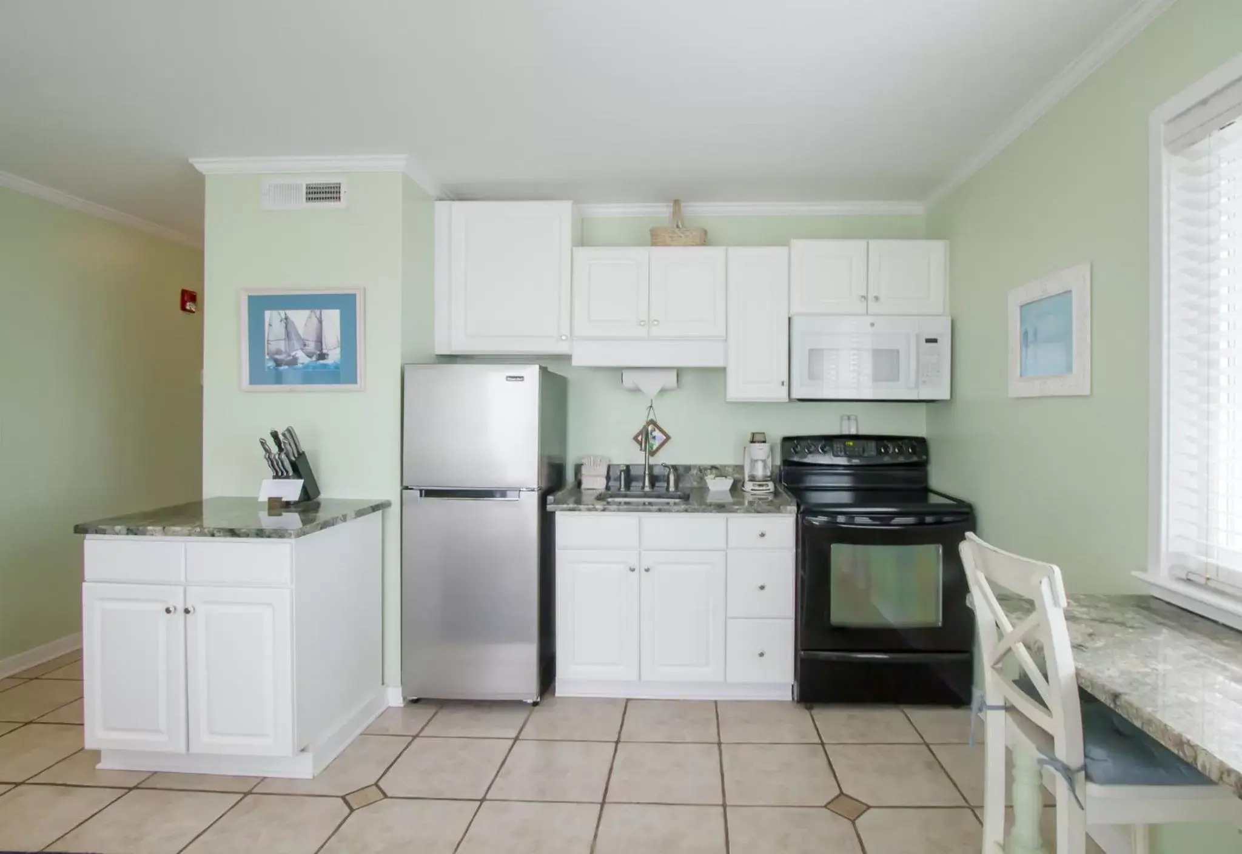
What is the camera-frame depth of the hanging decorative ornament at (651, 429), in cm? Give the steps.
Edge pixels: (647, 407), (667, 443)
True size parallel to the image plane ≈ 22.1 cm
Size in the image = sqrt((667 - 647)^2 + (443 - 407)^2) = 41 px
Focal length ≈ 670 px
Depth = focal length * true size / size in the image = 670 * 22.1 / 41 = 361.1 cm
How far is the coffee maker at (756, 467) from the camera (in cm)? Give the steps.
Edge pixels: (758, 431), (758, 495)
True size parallel to the image plane ≈ 32.5 cm
Size in the image = 495 - 431 = 64 px
Depth = focal length * true size / size in the image = 670 * 32.5 / 64 = 340.2 cm
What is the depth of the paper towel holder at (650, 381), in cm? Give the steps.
Edge pixels: (622, 383), (677, 383)
True size parallel to the image plane ≈ 28.4 cm
Size in the image = 677 - 622 = 55 px
Depth = focal length * true size / size in the image = 670 * 28.4 / 55 = 346.0 cm
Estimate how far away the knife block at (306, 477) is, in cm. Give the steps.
Edge pixels: (300, 453), (311, 501)
True size parallel to the image plane ≈ 20.7 cm
Size in the image = sqrt((311 - 300)^2 + (501 - 453)^2) = 49 px
Depth = focal length * true size / size in the image = 670 * 20.7 / 49 = 283.0 cm
